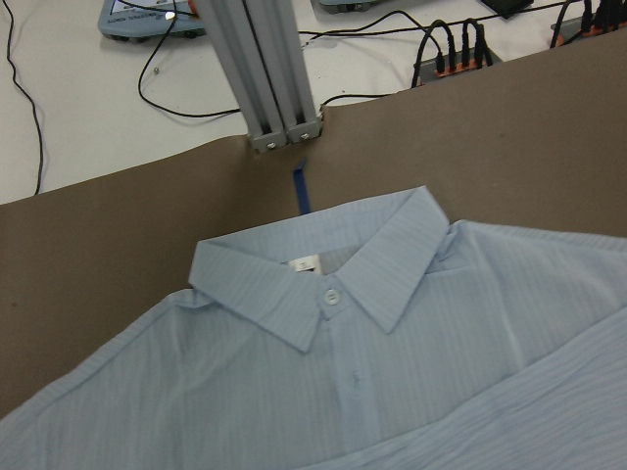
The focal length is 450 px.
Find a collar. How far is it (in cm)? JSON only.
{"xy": [397, 229], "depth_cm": 38.1}
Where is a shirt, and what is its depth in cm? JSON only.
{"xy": [268, 366], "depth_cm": 35.1}
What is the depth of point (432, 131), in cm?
41.7
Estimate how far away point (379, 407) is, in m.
0.326
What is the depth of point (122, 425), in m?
0.350
